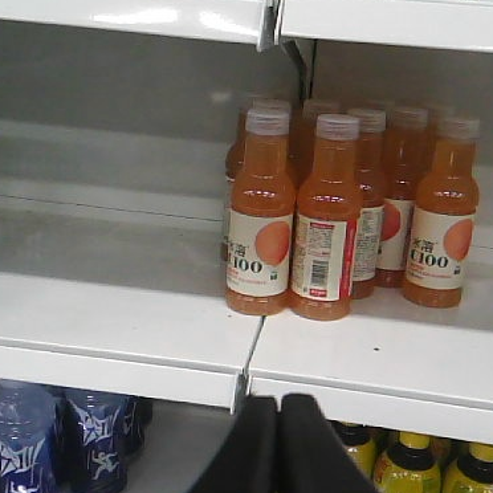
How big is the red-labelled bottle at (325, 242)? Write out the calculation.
True size ~ 19.8 cm
Opposite edges: (319, 318), (337, 114)
Apparent size = sqrt((337 - 319)**2 + (318 - 114)**2) = 205 px
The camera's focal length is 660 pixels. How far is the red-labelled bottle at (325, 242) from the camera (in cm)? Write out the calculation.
Distance from the camera = focal length * true size / apparent size = 660 * 19.8 / 205 = 63.7 cm
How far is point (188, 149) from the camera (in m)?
0.85
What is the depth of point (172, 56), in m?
0.81
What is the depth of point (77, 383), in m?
0.57
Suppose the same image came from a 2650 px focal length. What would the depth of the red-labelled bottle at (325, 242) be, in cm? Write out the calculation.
Distance from the camera = focal length * true size / apparent size = 2650 * 19.8 / 205 = 256.0 cm
